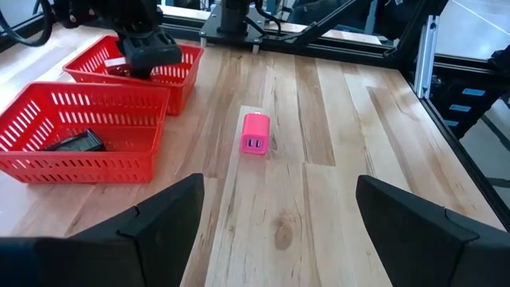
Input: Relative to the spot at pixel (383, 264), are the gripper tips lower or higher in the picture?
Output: Higher.
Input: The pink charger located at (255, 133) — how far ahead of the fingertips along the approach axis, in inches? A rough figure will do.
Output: 8 in.
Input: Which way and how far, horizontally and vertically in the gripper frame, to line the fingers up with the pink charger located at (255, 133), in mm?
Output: 12 mm to the left, 36 mm down.
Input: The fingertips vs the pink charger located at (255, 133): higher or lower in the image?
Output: Lower.
